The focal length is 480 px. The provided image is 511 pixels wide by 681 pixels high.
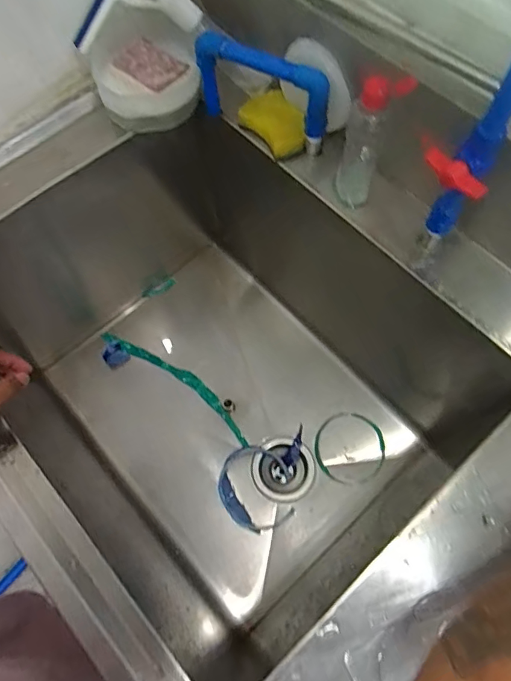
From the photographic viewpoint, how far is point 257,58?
579mm

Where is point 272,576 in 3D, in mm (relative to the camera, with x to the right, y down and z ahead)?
(28, 393, 795)

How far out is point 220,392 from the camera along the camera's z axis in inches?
39.73

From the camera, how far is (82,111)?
0.68 m

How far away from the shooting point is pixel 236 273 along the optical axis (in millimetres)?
1042

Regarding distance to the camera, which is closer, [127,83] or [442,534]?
[442,534]

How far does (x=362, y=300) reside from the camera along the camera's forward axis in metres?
1.11

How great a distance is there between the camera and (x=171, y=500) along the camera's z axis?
0.89 m

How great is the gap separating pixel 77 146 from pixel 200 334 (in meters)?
0.46

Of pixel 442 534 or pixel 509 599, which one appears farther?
pixel 442 534

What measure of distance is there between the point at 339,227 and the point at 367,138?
49.6 centimetres

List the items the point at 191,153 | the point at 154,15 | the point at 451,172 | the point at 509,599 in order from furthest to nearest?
the point at 191,153, the point at 154,15, the point at 451,172, the point at 509,599

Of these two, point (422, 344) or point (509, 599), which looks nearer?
point (509, 599)

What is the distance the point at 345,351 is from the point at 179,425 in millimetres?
446

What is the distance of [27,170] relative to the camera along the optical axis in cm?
64.5

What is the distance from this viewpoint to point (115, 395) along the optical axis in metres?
0.98

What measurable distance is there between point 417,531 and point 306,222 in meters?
0.73

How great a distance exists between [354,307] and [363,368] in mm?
148

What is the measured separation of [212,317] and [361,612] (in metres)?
0.69

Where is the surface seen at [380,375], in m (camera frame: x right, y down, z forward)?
(0.291, 0.081, 1.110)

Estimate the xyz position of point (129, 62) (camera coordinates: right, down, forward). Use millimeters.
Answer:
(-170, -375, 643)

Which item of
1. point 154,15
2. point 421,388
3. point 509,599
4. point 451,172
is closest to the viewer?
point 509,599

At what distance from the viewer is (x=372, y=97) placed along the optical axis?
0.49 meters
